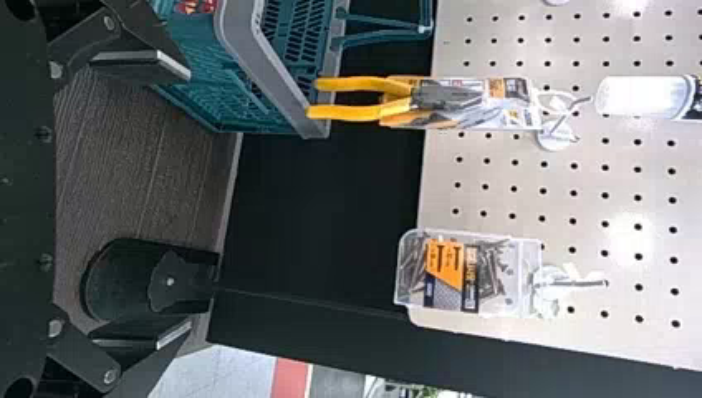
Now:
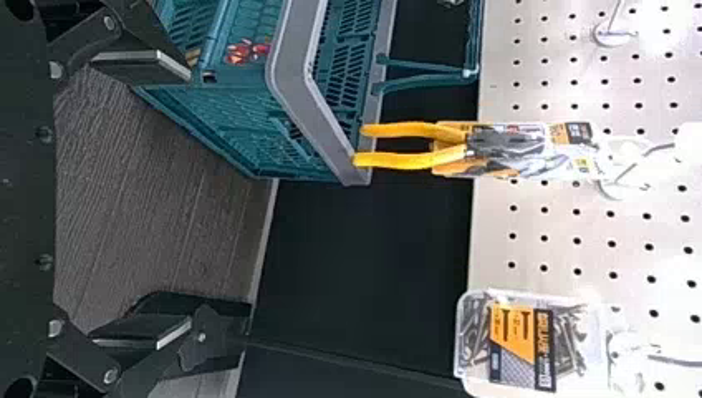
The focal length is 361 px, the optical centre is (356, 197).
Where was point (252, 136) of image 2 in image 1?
[210, 89]
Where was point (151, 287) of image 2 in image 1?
[116, 234]
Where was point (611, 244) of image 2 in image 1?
[542, 191]
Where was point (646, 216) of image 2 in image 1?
[574, 166]
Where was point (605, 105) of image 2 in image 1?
[546, 62]
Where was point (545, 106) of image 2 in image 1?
[493, 63]
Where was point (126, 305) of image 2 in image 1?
[92, 251]
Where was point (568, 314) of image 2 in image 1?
[494, 248]
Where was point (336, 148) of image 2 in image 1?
[290, 100]
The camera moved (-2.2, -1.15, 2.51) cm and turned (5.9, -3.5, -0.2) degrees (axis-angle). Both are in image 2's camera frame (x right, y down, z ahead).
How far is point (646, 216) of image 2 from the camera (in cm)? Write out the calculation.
In image 1: (574, 166)
Lens distortion: small
With the camera's turn undone = (574, 166) rotated by (-5.9, 3.5, 0.2) degrees = (604, 204)
Parallax in x = 604 - 646 = -42 px
Pixels from centre = 604 - 356 = 248 px
Depth = (focal length * move right - pixels from centre * move ahead) / parallax = (361 * (-2.2) - 248 * 2.51) / (-42) = (-794.2 - 622.48) / (-42) = -1416.68 / (-42) = 33.7 cm
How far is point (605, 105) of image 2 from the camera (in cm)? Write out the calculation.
In image 1: (546, 62)
Lens distortion: small
With the camera's turn undone = (546, 62) rotated by (-5.9, 3.5, 0.2) degrees = (569, 100)
Parallax in x = 569 - 605 = -36 px
Pixels from centre = 569 - 356 = 213 px
Depth = (focal length * move right - pixels from centre * move ahead) / parallax = (361 * (-2.2) - 213 * 2.51) / (-36) = (-794.2 - 534.63) / (-36) = -1328.83 / (-36) = 36.9 cm
